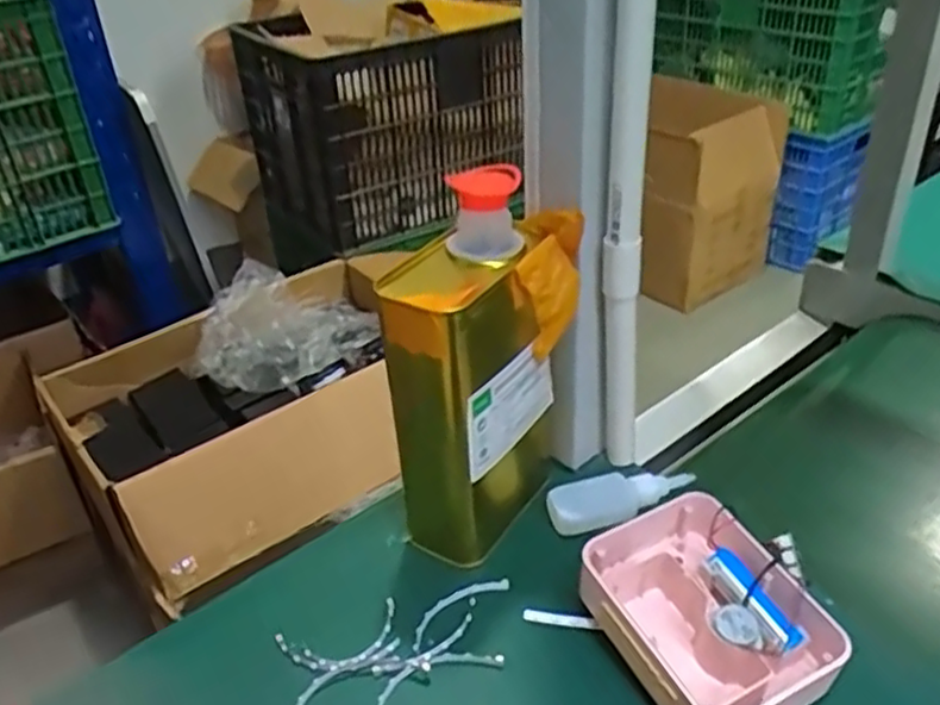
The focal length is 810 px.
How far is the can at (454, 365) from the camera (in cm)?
52.3
